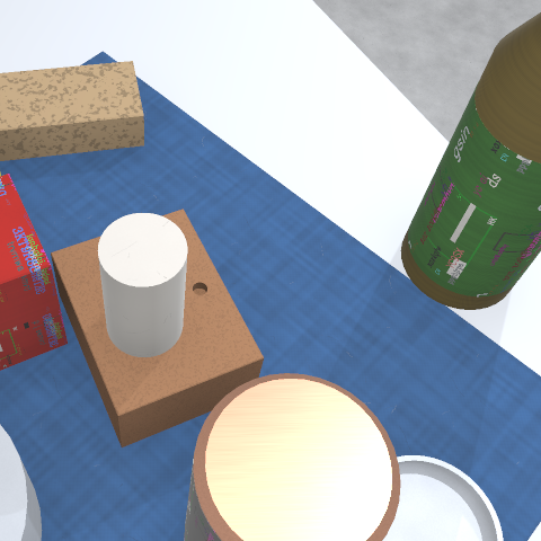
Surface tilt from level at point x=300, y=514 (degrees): 0
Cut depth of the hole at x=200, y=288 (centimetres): 0.6
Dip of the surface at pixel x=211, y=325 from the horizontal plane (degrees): 0
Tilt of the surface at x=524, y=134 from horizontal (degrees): 90
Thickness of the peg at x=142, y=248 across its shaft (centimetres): 3.7
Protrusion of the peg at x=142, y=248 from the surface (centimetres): 6.5
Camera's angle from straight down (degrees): 33
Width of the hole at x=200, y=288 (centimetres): 0.8
